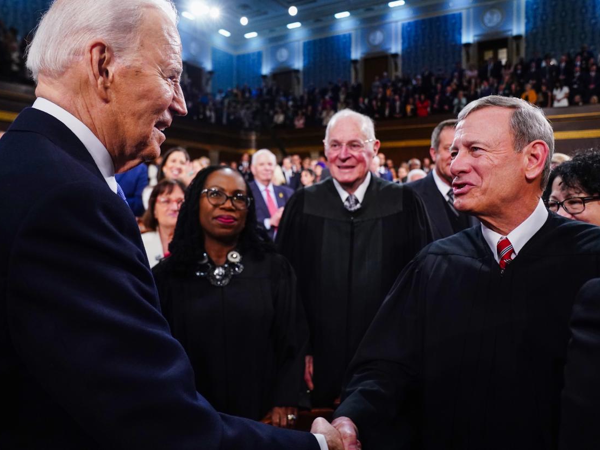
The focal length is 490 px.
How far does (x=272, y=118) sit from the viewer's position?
729 inches

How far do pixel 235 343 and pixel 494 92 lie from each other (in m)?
13.8

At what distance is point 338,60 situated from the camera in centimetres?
2178

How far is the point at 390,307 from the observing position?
203cm

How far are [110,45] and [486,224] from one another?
1.46m

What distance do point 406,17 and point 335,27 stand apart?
3197mm

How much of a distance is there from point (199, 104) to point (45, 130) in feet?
55.0

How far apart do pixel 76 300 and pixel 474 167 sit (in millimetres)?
1488

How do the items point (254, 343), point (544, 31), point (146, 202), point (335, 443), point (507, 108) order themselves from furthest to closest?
point (544, 31) > point (146, 202) > point (254, 343) > point (507, 108) > point (335, 443)

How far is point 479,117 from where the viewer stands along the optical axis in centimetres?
194

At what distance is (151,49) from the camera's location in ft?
4.29

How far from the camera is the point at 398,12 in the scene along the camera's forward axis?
20.4m

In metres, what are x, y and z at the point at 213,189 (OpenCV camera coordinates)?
(-0.49, -0.20, 2.79)

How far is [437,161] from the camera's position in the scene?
13.7 feet

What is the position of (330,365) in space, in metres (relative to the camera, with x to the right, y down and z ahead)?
(0.20, 0.94, 3.28)

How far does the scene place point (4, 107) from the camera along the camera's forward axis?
1045 centimetres

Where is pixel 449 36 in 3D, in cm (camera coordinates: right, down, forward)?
(589, -743, 1948)

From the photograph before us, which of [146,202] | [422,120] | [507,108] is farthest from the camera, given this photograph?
[422,120]

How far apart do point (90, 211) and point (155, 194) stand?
292cm

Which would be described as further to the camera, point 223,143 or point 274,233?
point 223,143

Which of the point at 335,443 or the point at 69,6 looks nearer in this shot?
the point at 69,6

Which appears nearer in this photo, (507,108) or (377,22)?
(507,108)

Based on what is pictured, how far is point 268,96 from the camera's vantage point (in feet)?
64.7
